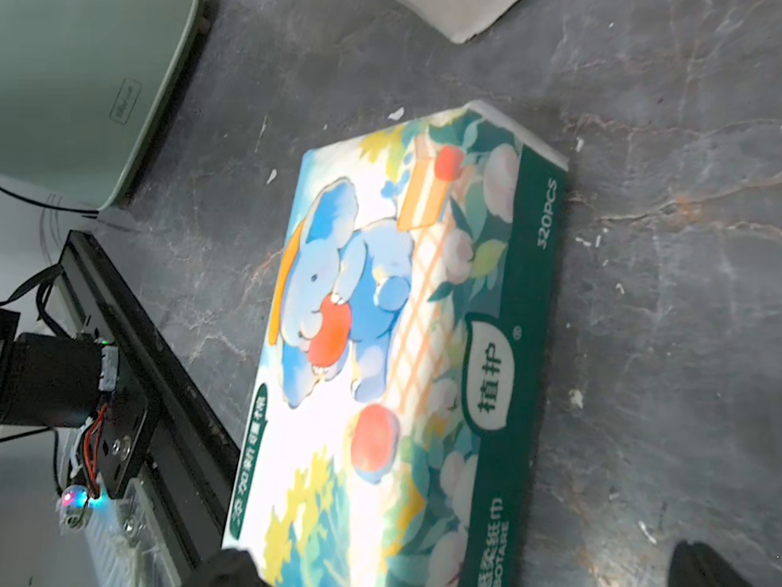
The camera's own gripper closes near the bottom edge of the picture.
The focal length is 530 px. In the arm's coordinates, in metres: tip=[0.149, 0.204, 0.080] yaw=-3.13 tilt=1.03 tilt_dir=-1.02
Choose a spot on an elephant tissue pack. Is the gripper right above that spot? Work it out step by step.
Elephant tissue pack: pixel (384, 463)
Spot straight below the gripper: (639, 542)
Gap right in the image ≈ -0.041 m
Gap up in the image ≈ 0.018 m
Image right, in the arm's axes = (cos(yaw), sin(yaw)) = (cos(-3.13), sin(-3.13)) = (-1.000, -0.012)
Image up, in the arm's axes = (-sin(yaw), cos(yaw)) = (0.012, -1.000)
Move = gap right * image right + gap up * image up = -0.041 * (-1.000, -0.012) + 0.018 * (0.012, -1.000) = (0.041, -0.018) m
Target = tip + move = (0.149, 0.204) + (0.041, -0.018) = (0.190, 0.186) m
Distance to move = sqrt(0.041^2 + (-0.018)^2) = 0.045 m
Lined up (within 0.02 m)? 0.045 >= 0.02, so no
